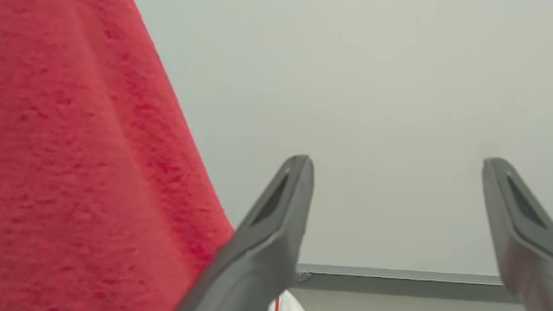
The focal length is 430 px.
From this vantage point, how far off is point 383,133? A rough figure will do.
61 centimeters from the camera.

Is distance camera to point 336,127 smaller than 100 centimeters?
yes

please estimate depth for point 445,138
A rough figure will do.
Its depth is about 58 centimeters.

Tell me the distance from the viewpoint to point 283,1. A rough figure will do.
About 58 centimeters from the camera.

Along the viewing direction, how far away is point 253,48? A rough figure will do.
Looks like 62 centimeters.

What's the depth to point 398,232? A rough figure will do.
Depth: 67 centimeters.

